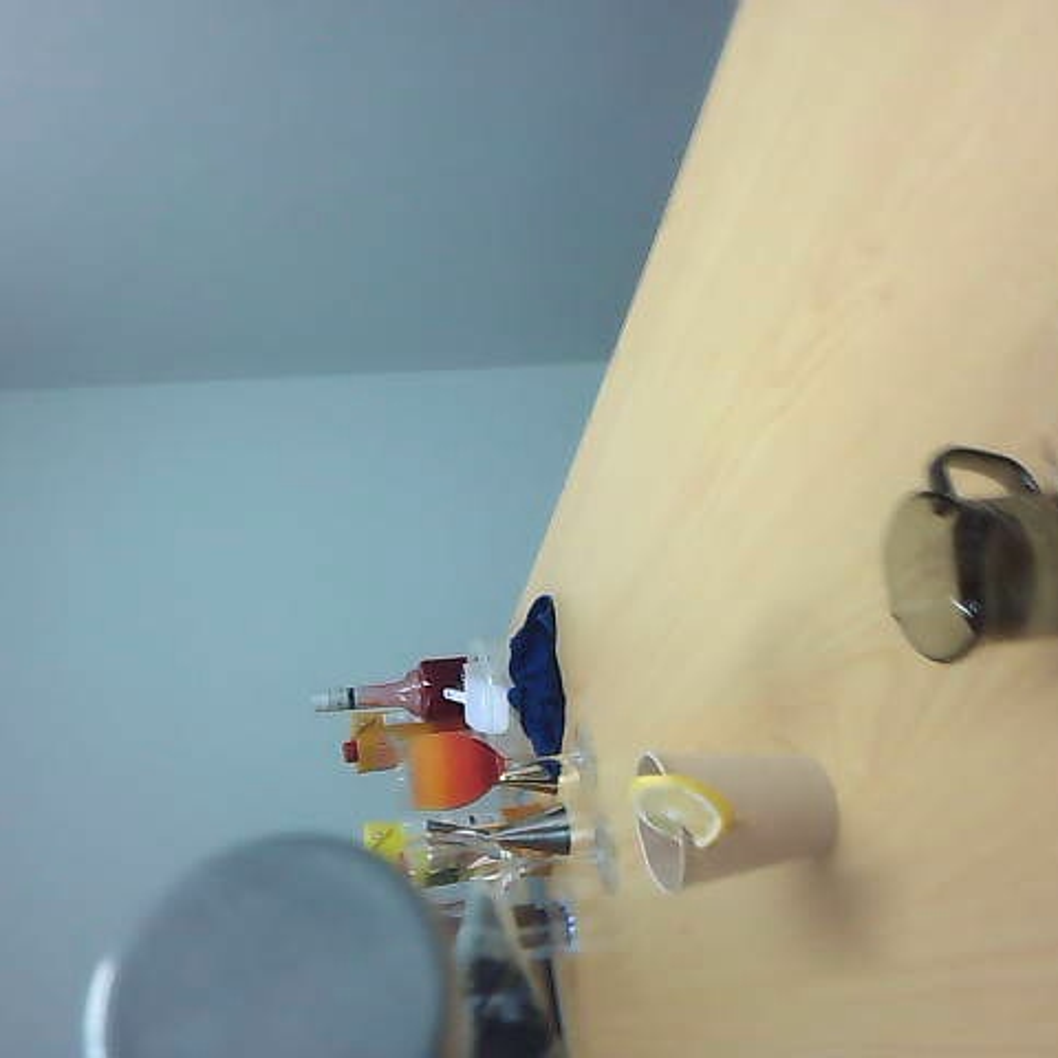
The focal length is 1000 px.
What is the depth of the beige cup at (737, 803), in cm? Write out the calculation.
Actual size ≈ 6.0 cm
Edges: (737, 757), (737, 871)
Size in pixels = 871 - 757 = 114 px
Depth = focal length * actual size / size in pixels = 1000 * 6.0 / 114 = 52.6 cm
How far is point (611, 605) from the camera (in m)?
0.949
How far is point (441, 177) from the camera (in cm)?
218.7
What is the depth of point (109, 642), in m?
2.469
